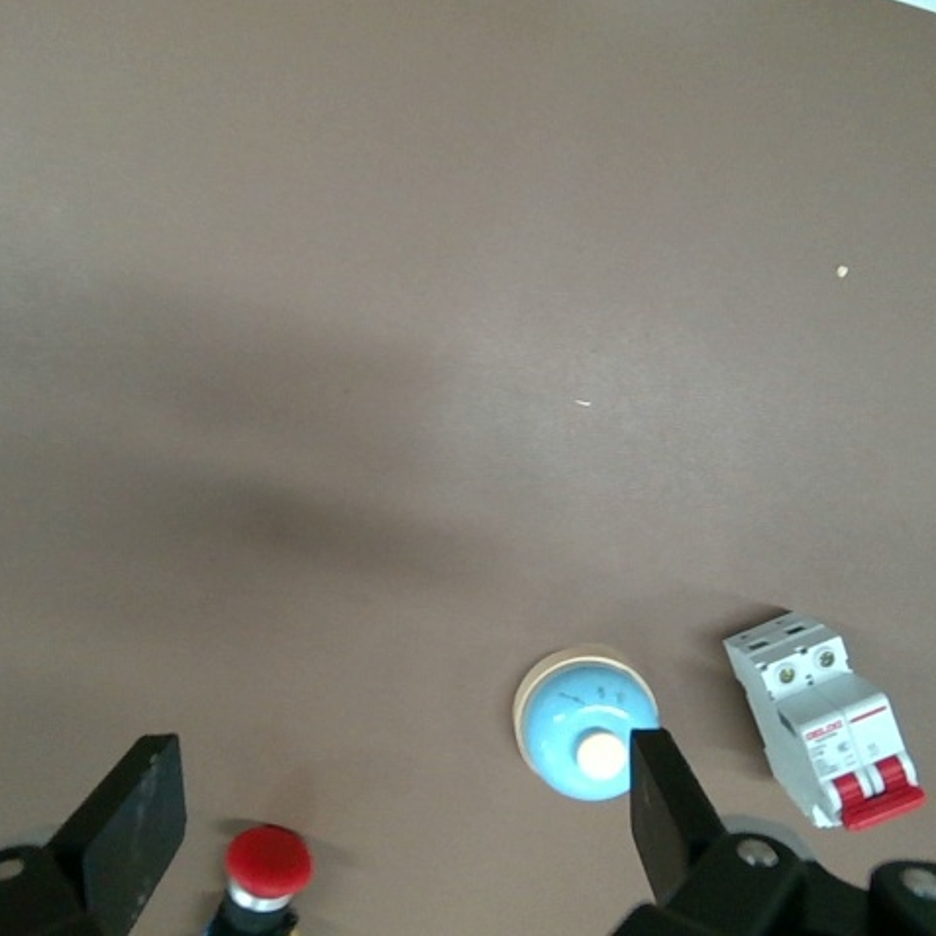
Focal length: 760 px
> Relative to the gripper's current aim, how far over and up or down is the white breaker? No need to be exact. Don't use digits.
right sixteen centimetres and down six centimetres
> Measured only along the gripper's pointing direction, how far away from the fingertips is the white breaker? No need to be exact. Don't use digits.
eleven centimetres
